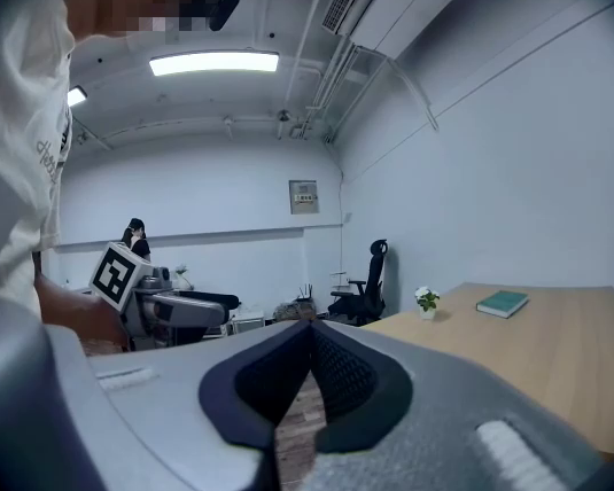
(1) How far does the spot at x=193, y=285 lie from the point of view of this shot? Use m.
Solution: Looks like 2.17m.
(2) Compute the depth of the spot at x=292, y=280 in camera coordinates. Use m.
Solution: 2.52m.
(3) Distance, the spot at x=292, y=280 to the spot at x=247, y=240? Use m.
Solution: 0.86m
(4) Tell me the distance from the viewpoint to the spot at x=247, y=240. Use m.
Solution: 2.36m or so.
(5) How far would I have to move to get from the spot at x=193, y=285 to the spot at x=175, y=185 in a straight line? Use m.
Solution: Around 1.42m, point to point.
